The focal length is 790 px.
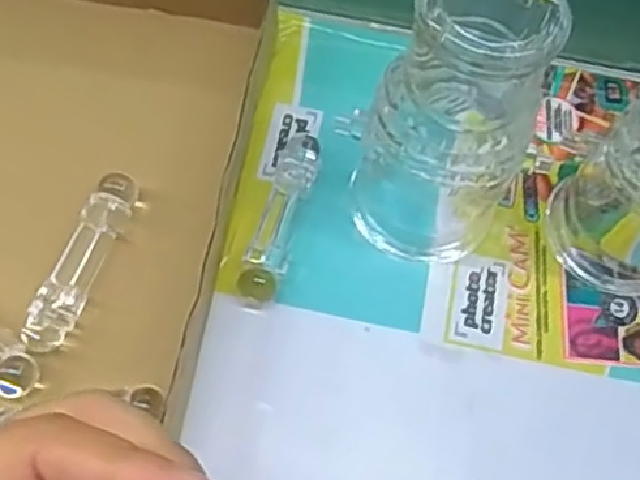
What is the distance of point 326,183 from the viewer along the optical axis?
432 mm

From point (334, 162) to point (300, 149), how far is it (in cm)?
2.2

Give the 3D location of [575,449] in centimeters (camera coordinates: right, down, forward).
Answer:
(12.6, 10.3, 38.9)

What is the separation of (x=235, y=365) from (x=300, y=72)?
0.580 feet

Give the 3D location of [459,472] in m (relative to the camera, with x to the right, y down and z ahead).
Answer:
(0.067, 0.112, 0.384)

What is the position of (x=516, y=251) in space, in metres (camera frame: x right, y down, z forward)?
(0.107, 0.006, 0.426)

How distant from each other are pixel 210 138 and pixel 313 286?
0.10 meters

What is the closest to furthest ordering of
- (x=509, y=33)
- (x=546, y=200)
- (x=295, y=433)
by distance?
(x=509, y=33)
(x=295, y=433)
(x=546, y=200)

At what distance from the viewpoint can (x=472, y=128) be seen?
31.6 cm

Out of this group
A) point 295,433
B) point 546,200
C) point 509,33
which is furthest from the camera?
point 546,200

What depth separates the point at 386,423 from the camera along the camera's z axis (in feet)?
1.29

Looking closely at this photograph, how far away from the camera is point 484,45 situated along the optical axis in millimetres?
303

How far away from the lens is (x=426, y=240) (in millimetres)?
424

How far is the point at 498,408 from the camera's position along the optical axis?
395mm

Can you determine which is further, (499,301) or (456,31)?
(499,301)

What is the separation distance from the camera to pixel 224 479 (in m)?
0.38

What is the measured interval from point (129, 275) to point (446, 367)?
0.17m

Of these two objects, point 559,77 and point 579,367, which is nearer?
point 579,367

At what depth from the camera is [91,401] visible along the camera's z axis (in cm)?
21.2

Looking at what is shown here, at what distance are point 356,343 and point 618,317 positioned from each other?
0.458 feet

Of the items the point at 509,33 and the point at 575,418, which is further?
the point at 575,418

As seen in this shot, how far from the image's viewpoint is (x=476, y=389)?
0.40 m

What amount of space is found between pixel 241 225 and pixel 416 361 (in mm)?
117
